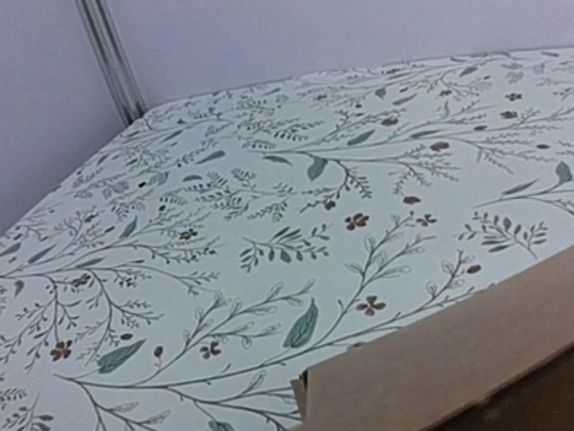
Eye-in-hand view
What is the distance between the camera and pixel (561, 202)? 26.6 cm
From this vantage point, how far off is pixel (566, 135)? 32.6 cm
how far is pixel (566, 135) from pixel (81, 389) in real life 36.8 cm
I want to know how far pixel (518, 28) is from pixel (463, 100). 16.0 cm
